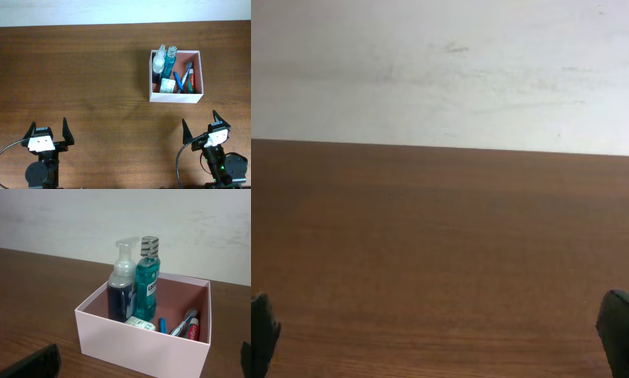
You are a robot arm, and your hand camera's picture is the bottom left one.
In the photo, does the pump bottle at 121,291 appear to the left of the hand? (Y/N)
Y

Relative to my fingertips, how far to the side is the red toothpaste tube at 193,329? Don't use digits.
right nine centimetres

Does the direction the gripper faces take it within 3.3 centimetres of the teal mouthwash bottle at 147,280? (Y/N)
N

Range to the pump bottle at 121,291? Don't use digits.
thirty-three centimetres

